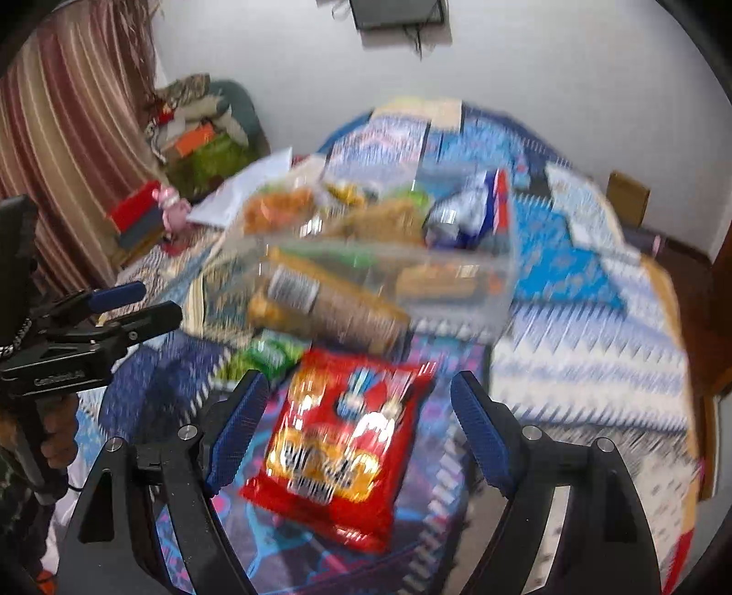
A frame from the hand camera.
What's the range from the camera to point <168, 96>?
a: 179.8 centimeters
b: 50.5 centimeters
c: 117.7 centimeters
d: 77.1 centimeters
c
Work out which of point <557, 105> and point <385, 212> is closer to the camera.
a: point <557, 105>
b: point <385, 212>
b
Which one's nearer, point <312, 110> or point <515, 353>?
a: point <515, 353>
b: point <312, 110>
a
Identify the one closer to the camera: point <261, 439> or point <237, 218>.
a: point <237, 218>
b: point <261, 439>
b
